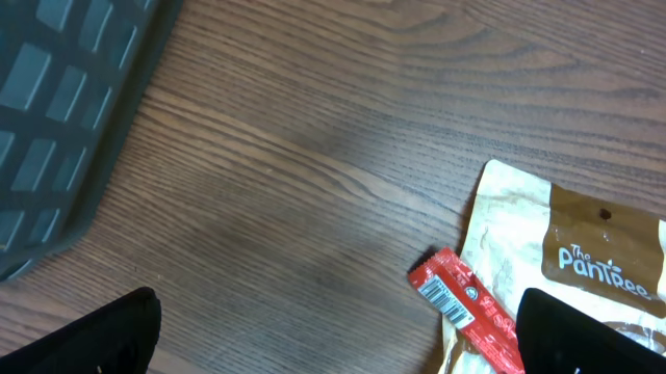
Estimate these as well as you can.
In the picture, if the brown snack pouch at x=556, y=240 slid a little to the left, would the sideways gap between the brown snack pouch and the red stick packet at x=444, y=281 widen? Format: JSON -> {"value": "no"}
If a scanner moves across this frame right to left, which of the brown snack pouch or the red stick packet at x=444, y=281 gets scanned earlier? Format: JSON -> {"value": "the brown snack pouch"}
